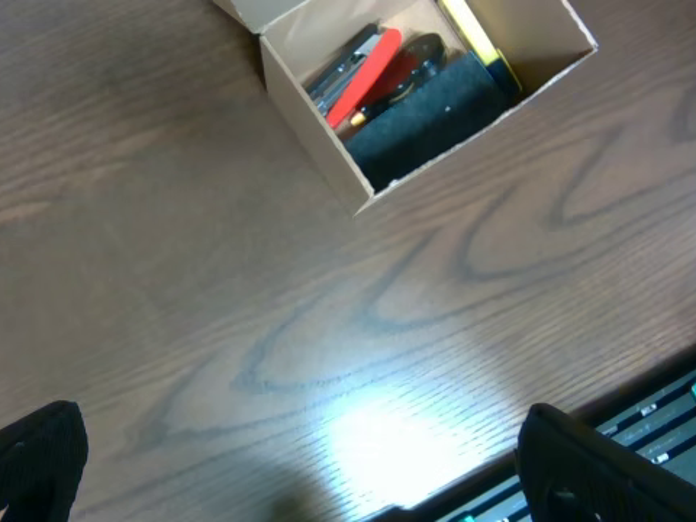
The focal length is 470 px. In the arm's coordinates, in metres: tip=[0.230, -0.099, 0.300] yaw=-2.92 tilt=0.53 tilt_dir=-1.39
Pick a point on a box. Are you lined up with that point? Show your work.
Box: at (305, 28)
Spot straight below the gripper: (287, 328)
Gap right in the image ≈ 0.011 m
Gap up in the image ≈ 0.224 m
Image right, in the arm's axes = (cos(yaw), sin(yaw)) = (cos(-2.92), sin(-2.92)) = (-0.976, -0.220)
Image up, in the arm's axes = (-sin(yaw), cos(yaw)) = (0.220, -0.976)
Move = gap right × image right + gap up × image up = 0.011 × (-0.976, -0.220) + 0.224 × (0.220, -0.976) = (0.039, -0.221) m
New position = tip + move = (0.230, -0.099) + (0.039, -0.221) = (0.269, -0.320) m
Distance to move = √(0.039² + (-0.221)²) = 0.224 m
Lined up (within 0.02 m)? 0.224 ≥ 0.02, so no
